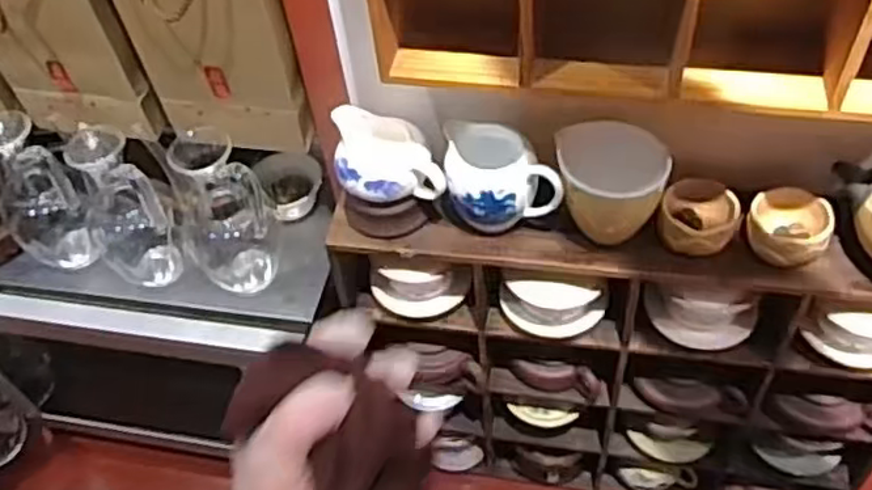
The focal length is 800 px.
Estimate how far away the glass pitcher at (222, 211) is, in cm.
75.5
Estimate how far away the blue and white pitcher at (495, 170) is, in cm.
64.3
